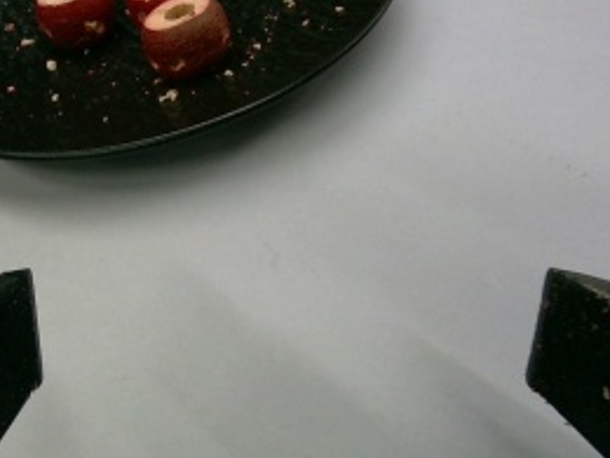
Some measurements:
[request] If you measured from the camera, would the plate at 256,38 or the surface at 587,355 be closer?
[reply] The nearer one is the surface at 587,355.
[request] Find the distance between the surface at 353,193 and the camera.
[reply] I'd estimate 0.160 m.
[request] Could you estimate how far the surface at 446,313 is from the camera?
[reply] Its depth is about 0.135 m.
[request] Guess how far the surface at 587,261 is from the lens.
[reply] That's 0.142 m.
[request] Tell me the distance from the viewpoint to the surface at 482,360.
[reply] It's roughly 0.127 m from the lens.
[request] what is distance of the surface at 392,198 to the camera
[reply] 0.158 m or so.
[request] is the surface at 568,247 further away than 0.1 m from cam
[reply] yes
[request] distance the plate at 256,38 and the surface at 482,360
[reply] That's roughly 0.134 m.
